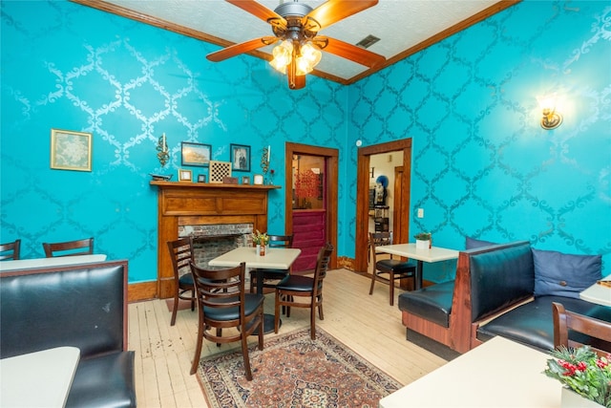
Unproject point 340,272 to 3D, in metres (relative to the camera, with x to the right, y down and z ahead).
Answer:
(0.65, 1.28, 5.14)

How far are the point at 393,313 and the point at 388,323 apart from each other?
0.95ft

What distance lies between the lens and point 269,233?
15.1ft

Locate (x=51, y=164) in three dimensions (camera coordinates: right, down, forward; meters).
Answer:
(-2.89, -0.44, 3.14)

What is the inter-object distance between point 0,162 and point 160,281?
2092 millimetres

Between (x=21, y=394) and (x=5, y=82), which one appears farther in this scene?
(x=5, y=82)

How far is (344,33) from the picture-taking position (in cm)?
385

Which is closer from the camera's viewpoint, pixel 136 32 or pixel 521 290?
pixel 521 290

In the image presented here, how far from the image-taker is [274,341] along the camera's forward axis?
265cm

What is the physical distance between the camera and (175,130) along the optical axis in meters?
3.80

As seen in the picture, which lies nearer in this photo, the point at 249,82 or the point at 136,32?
the point at 136,32

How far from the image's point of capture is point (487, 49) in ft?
10.9

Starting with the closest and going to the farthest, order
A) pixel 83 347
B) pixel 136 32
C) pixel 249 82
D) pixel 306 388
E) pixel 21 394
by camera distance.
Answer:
pixel 21 394 < pixel 83 347 < pixel 306 388 < pixel 136 32 < pixel 249 82

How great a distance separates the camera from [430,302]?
248cm

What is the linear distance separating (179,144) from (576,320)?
4.14m

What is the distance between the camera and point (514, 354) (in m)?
1.16

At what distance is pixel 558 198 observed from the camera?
277 cm

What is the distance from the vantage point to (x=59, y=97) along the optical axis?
3174 mm

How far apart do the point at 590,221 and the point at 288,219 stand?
368 cm

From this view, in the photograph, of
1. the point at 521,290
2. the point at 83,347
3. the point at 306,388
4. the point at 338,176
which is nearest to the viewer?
the point at 83,347

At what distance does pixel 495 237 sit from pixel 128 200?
14.9 ft

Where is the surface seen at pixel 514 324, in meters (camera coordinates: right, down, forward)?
(1.55, 0.90, 2.06)

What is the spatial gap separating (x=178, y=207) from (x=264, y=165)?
1463 millimetres
